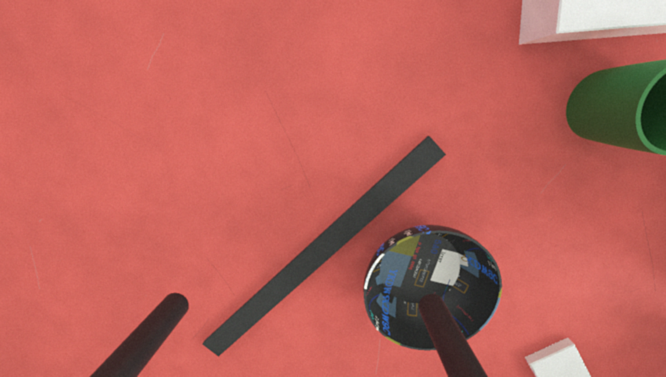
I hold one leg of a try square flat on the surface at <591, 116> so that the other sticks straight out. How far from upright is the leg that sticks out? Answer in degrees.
88°
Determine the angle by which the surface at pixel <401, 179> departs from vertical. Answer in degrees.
90°
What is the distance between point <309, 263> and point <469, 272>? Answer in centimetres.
11.0 centimetres
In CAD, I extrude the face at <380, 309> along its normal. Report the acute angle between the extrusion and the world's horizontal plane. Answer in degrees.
24°
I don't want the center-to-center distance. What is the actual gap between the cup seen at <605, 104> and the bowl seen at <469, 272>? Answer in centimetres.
8.8 centimetres
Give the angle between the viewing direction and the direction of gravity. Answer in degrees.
16°
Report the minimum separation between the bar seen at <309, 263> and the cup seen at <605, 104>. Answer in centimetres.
7.7 centimetres
